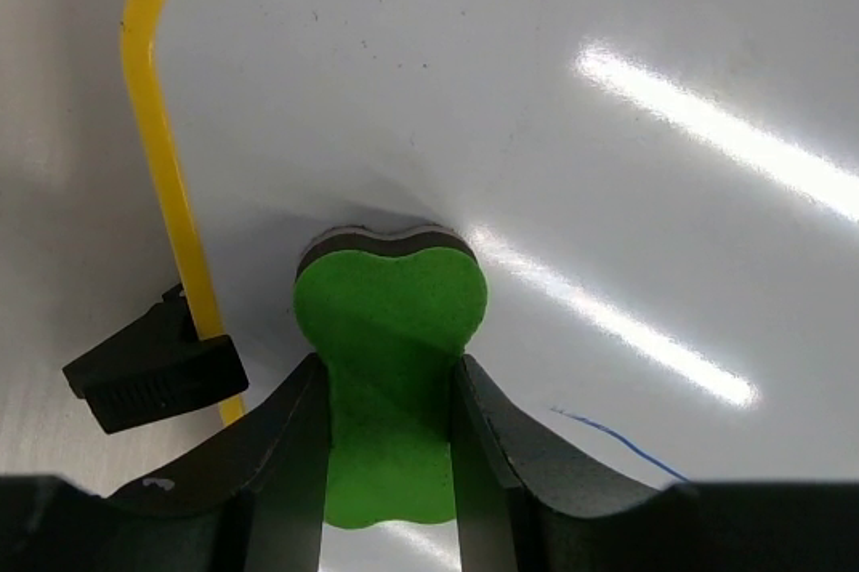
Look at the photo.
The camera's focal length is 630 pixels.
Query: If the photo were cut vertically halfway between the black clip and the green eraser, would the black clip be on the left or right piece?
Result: left
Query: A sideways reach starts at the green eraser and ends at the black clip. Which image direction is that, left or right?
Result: left
